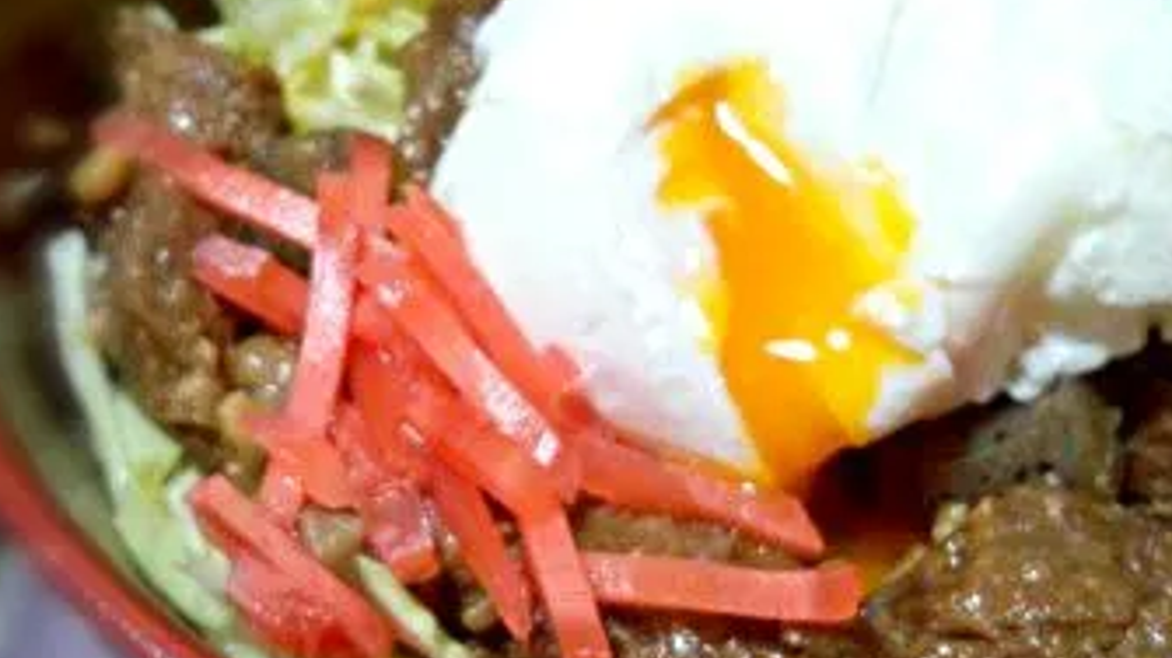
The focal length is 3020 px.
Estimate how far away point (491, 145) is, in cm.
25.8
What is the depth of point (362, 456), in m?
0.252
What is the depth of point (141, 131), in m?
0.274
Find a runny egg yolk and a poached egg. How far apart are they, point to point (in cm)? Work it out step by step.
Runny egg yolk: pixel (785, 267), depth ≈ 24.7 cm
Poached egg: pixel (855, 173), depth ≈ 24.8 cm
Gap in the image plane ≈ 1.0 cm
Depth gap = 24.8 − 24.7 = 0.1 cm
Total distance = √(gap in the image plane² + depth gap²) = √(1.0² + 0.1²) = 1.0 cm
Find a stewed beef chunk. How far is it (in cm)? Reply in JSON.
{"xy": [173, 225], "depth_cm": 26.6}
